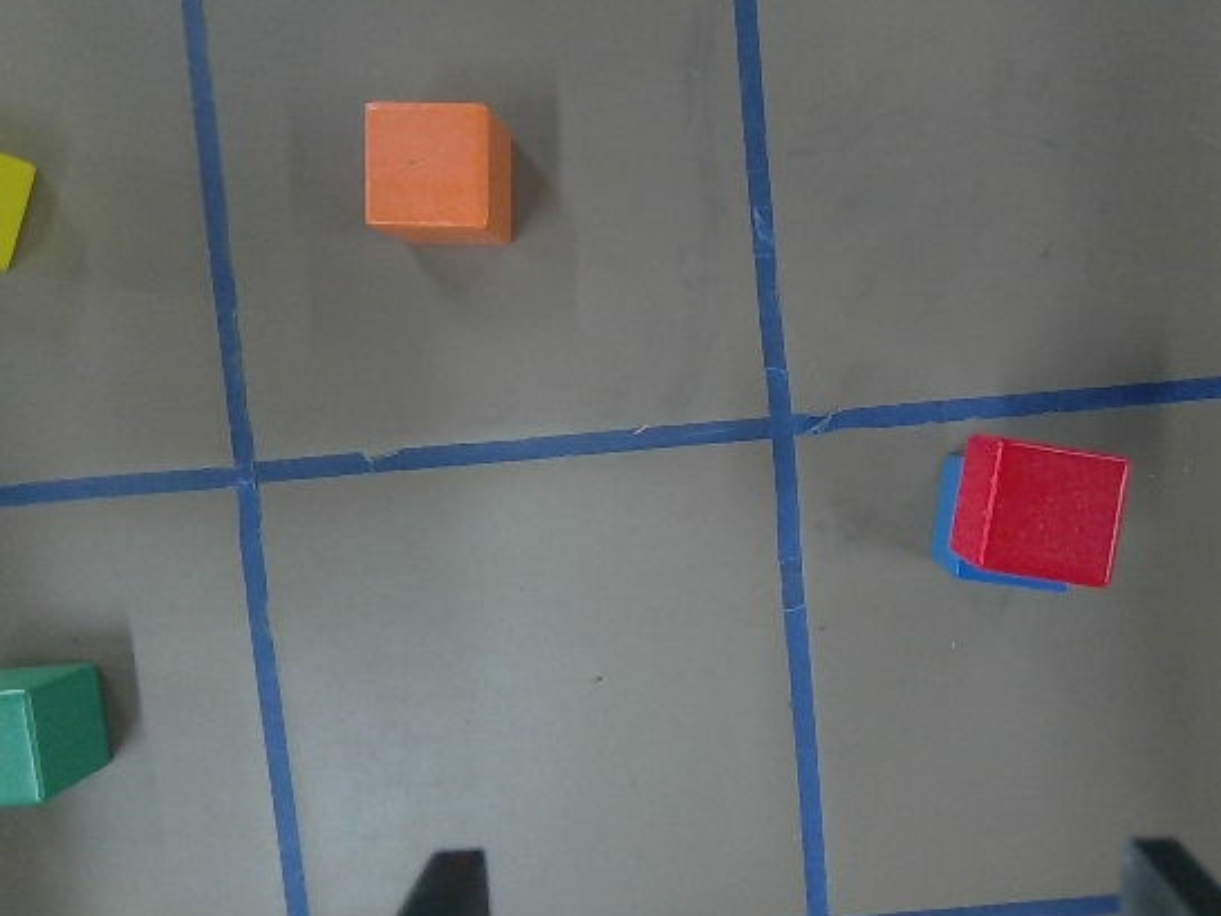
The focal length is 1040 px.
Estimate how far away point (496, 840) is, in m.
0.49
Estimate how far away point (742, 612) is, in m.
0.48
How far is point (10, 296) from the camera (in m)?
0.47
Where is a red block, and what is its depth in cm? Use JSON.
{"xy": [1042, 513], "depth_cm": 38.1}
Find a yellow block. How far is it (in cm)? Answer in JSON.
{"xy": [14, 207], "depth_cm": 44.7}
